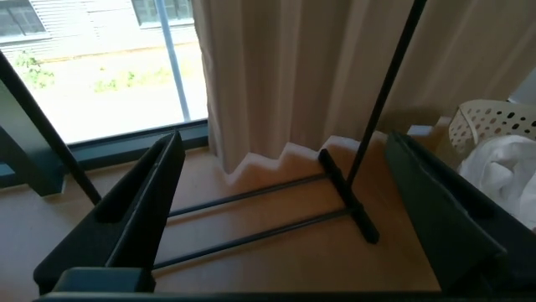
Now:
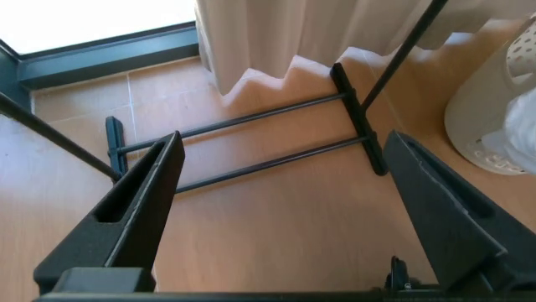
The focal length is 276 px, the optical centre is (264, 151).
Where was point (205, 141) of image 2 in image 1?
[210, 215]
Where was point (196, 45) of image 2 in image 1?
[206, 137]
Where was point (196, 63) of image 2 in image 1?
[205, 152]
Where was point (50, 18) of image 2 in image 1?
[95, 117]
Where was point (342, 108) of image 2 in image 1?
[331, 186]
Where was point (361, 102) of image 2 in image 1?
[346, 178]
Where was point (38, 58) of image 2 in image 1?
[77, 148]
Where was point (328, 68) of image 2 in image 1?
[316, 152]
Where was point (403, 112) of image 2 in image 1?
[384, 187]
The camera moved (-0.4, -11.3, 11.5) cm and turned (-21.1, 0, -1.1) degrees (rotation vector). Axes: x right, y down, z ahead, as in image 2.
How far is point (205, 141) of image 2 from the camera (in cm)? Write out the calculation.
Same point in image 1: (210, 215)
Lens distortion: small
Corrected for the turn = (210, 215) rotated by (21.1, 0, 1.1) degrees = (211, 111)
Disparity in y = 111 - 141 = -30 px
Pixels from centre = 111 - 151 = -40 px
Depth = (focal length · move down - pixels from centre · move ahead) / disparity = (276 · (-11.3) - (-40) · 11.5) / (-30) = (-3118.8 - (-460)) / (-30) = -2658.8 / (-30) = 88.6 cm
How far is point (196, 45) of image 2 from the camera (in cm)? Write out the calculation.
Same point in image 1: (206, 137)
Lens distortion: small
Corrected for the turn = (206, 137) rotated by (21.1, 0, 1.1) degrees = (202, 27)
Disparity in y = 27 - 45 = -18 px
Pixels from centre = 27 - 151 = -124 px
Depth = (focal length · move down - pixels from centre · move ahead) / disparity = (276 · (-11.3) - (-124) · 11.5) / (-18) = (-3118.8 - (-1426)) / (-18) = -1692.8 / (-18) = 94.0 cm
